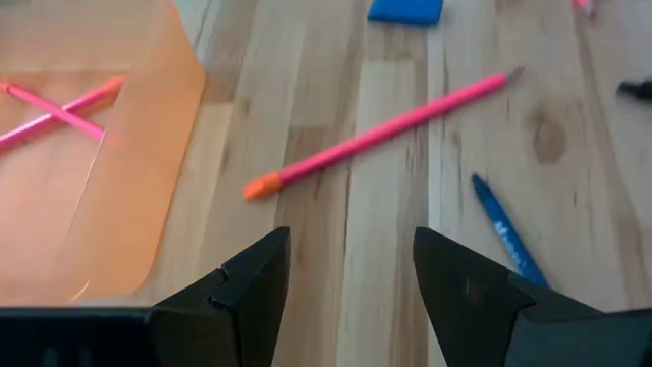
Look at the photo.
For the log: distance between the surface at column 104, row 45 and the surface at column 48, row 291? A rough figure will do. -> Best guess: 20cm.
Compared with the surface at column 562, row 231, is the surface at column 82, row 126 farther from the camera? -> yep
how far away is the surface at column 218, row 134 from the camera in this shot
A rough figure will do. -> Roughly 22cm from the viewpoint.
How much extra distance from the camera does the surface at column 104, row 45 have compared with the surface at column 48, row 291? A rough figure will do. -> My estimate is 7cm.
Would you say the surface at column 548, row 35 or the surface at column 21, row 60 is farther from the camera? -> My answer is the surface at column 21, row 60.
